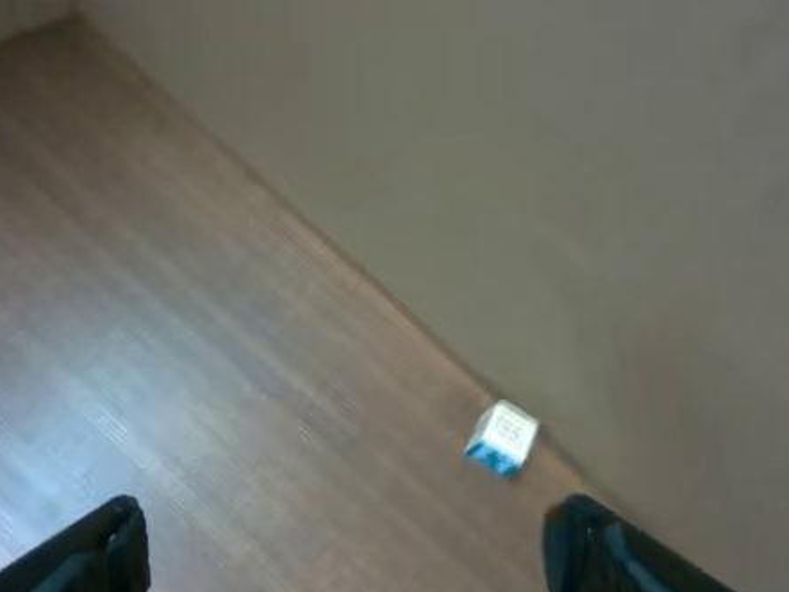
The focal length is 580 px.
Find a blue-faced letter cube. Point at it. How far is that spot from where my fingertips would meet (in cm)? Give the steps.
Where the fingertips would meet: at (353, 527), depth: about 9.5 cm
Blue-faced letter cube: at (502, 437), depth: about 36.7 cm
Ahead = object depth - fingertip depth = 36.7 - 9.5 = 27.2 cm
Right of the fingertips: about 9.1 cm
Down from the fingertips: about 3.9 cm
Total distance = sqrt(ahead^2 + right^2 + down^2) = sqrt(27.2^2 + 9.1^2 + 3.9^2) = 28.9 cm
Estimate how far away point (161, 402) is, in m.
0.36
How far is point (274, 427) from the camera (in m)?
0.37
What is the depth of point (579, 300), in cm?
31.4
